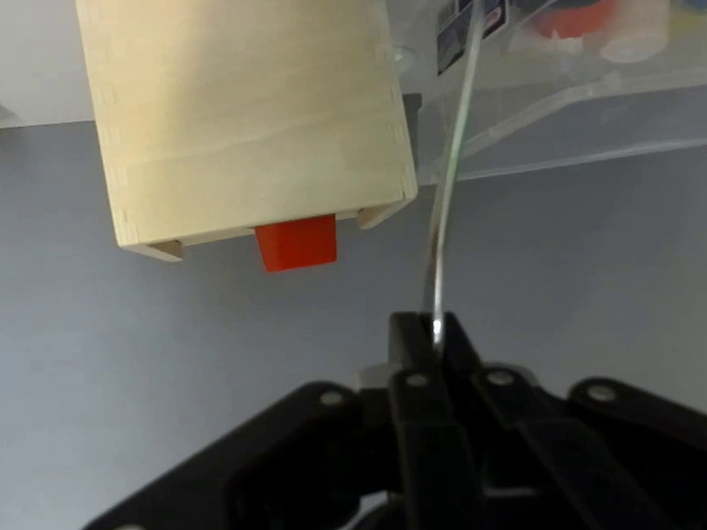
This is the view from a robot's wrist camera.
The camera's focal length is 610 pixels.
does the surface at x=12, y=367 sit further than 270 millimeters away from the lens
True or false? true
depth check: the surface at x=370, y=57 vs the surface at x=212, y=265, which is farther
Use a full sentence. Depth comparison of the surface at x=370, y=57 and the surface at x=212, y=265: the farther is the surface at x=212, y=265.
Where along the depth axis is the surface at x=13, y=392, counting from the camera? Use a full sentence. The camera depth at the surface at x=13, y=392 is 504 millimeters.
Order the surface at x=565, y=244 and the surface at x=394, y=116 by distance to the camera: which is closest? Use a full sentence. Measured from the camera, the closer of the surface at x=565, y=244 and the surface at x=394, y=116 is the surface at x=394, y=116.
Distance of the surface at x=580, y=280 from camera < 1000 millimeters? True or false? true
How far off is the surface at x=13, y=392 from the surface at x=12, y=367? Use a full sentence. Measured point to point, the surface at x=12, y=367 and the surface at x=13, y=392 are 21 millimeters apart.
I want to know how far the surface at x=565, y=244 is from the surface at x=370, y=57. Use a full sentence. The distance of the surface at x=565, y=244 from the surface at x=370, y=57 is about 409 millimeters.
